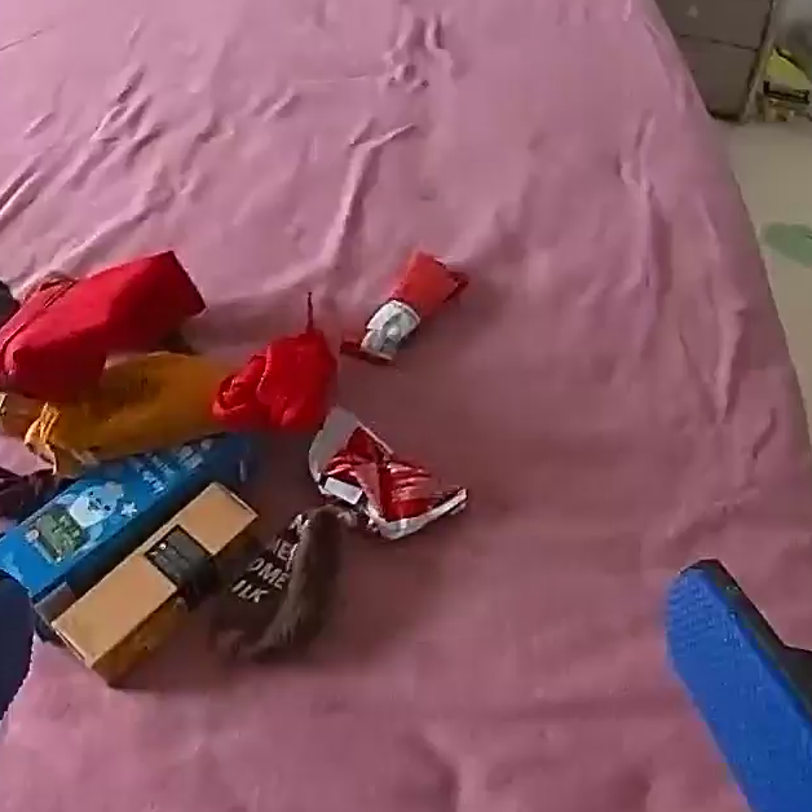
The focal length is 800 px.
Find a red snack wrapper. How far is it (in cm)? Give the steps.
Location: (357, 470)
Edges: (314, 441), (433, 521)
Size in the image = √((433 − 314)² + (521 − 441)²) = 143 px
Physical size ≈ 8.7 cm
Distance from the camera = focal length × physical size ÷ size in the image = 800 × 8.7 ÷ 143 = 48.7 cm
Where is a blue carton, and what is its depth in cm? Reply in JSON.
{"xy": [113, 504], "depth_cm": 42.2}
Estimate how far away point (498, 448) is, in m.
0.499
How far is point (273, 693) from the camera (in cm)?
39.1
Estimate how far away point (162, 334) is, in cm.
52.9
